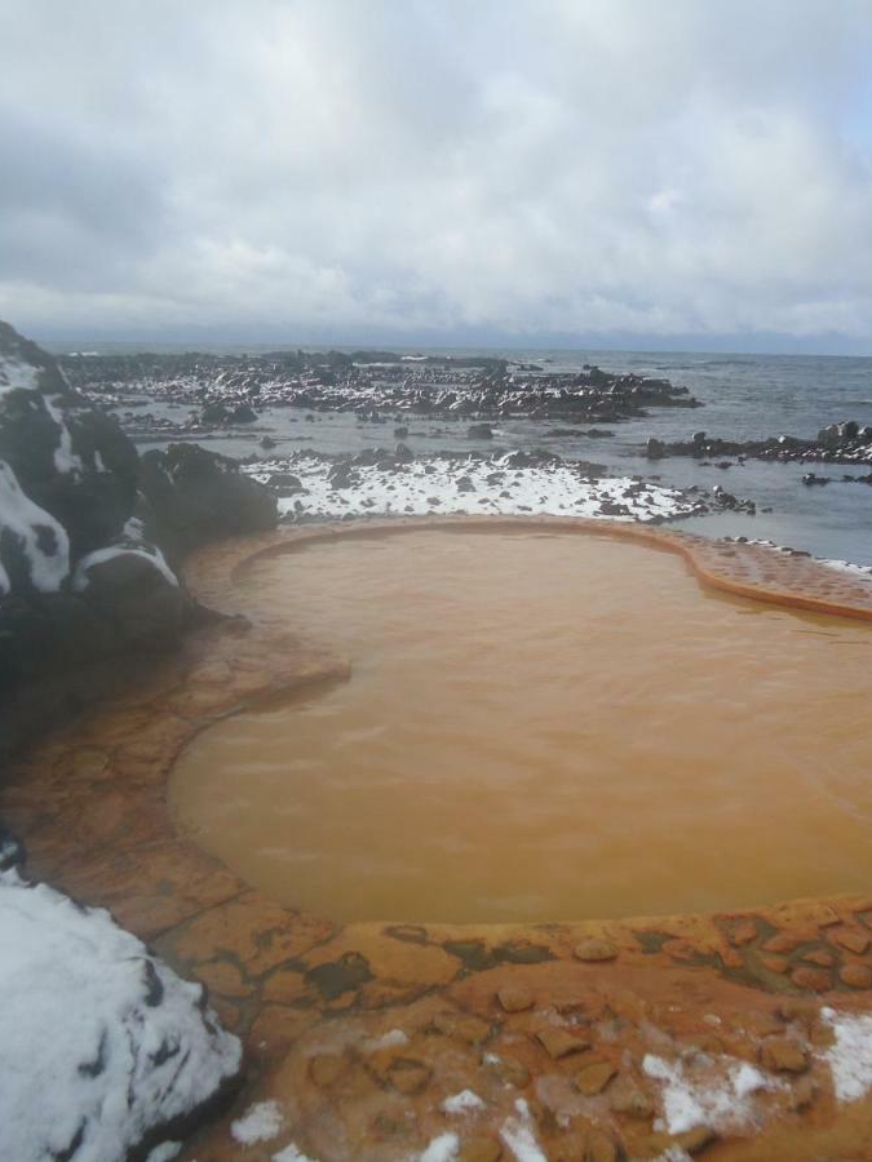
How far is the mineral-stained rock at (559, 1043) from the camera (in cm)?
256.4
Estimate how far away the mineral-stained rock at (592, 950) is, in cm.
304.5
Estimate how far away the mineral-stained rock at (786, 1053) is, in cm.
253.5
